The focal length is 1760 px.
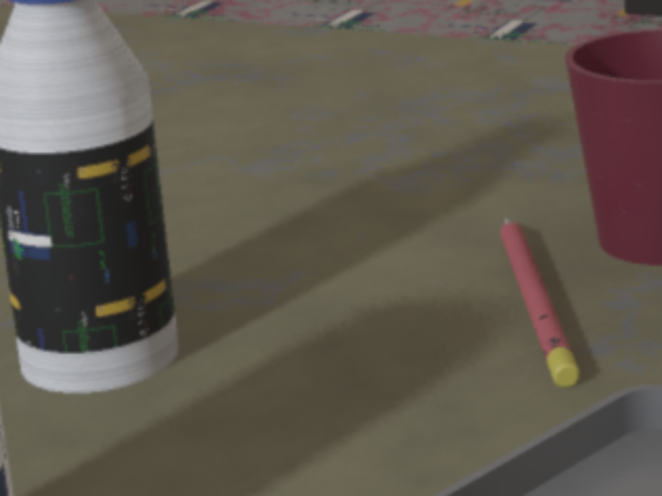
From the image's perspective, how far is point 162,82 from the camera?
3.219ft

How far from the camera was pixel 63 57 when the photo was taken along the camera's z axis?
59.3cm

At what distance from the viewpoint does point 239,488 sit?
55.8 cm

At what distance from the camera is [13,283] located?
62.9cm

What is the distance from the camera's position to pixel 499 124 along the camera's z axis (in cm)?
87.1

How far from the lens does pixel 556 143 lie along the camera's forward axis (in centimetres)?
83.8

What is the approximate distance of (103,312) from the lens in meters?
0.620

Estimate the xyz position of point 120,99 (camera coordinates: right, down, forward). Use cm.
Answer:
(-7.0, -5.0, 60.0)

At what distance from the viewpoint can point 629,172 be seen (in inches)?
26.59

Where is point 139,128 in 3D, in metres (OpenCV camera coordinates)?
(-0.065, -0.041, 0.610)

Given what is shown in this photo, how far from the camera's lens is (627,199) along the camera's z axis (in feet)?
2.239

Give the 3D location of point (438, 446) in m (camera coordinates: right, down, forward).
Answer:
(0.035, 0.064, 0.571)
